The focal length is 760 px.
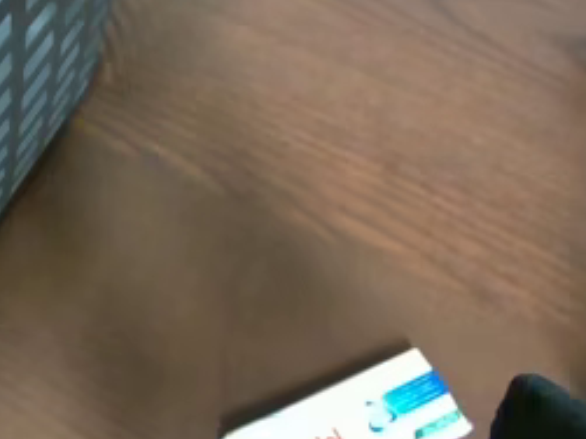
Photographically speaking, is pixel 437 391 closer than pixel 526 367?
Yes

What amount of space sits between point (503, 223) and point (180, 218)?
21.5 cm

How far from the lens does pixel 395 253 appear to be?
510 millimetres

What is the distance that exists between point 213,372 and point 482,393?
0.157 meters

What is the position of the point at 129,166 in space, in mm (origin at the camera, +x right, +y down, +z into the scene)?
(-106, -34, 485)

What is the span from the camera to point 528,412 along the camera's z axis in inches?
3.87

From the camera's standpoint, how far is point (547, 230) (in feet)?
1.805

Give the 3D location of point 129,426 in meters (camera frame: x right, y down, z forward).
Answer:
(-0.089, 0.112, 0.413)

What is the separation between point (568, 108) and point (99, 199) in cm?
35.7

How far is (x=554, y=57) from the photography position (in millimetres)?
631

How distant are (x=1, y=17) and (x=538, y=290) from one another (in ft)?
1.298

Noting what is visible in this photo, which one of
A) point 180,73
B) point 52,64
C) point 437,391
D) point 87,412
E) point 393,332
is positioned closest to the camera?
point 52,64

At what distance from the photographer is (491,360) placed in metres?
0.492

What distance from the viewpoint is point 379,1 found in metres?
0.617

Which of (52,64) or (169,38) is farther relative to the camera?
(169,38)

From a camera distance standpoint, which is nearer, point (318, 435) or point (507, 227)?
point (318, 435)

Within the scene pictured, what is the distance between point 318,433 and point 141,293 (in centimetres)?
12.5

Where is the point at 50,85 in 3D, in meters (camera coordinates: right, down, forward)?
(-0.118, -0.065, 0.353)

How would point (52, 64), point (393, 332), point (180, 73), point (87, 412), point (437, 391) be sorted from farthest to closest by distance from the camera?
1. point (180, 73)
2. point (393, 332)
3. point (437, 391)
4. point (87, 412)
5. point (52, 64)

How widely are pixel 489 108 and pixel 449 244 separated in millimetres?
124

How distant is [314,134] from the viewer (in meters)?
0.537

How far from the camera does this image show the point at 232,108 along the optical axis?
0.530 metres

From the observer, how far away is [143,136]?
0.499 metres
